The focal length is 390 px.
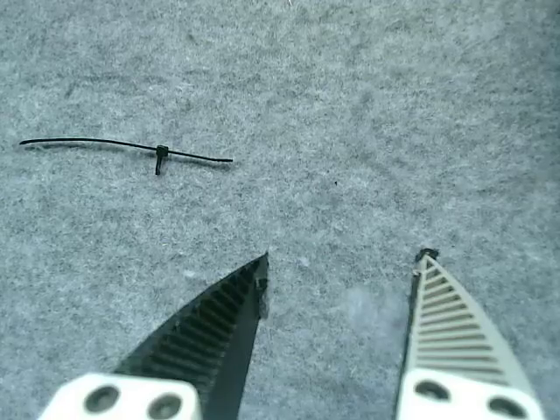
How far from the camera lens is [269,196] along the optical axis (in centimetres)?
18.0

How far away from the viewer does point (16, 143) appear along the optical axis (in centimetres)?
20.2

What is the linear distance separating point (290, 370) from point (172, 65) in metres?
0.15

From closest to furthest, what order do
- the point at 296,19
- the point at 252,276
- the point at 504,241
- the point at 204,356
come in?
the point at 204,356
the point at 252,276
the point at 504,241
the point at 296,19

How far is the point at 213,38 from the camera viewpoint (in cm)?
19.2

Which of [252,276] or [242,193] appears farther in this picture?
[242,193]

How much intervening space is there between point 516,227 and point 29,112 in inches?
9.30

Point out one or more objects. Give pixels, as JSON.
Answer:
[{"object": "black cable tie", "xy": [162, 151]}]

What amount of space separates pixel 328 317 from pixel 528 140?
11.3 centimetres

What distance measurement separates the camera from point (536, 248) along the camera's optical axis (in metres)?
0.16

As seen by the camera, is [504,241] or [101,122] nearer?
[504,241]

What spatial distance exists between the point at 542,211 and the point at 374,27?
107mm

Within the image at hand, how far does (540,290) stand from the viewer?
0.16 metres

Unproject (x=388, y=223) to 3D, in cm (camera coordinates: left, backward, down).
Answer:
(-4.7, -17.1, 0.6)

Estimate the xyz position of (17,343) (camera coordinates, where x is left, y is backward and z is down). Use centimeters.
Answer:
(12.6, -19.0, 6.4)

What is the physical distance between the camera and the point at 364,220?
173 mm

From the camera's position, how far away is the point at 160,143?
0.624 feet

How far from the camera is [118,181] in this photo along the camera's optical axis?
19.1 centimetres
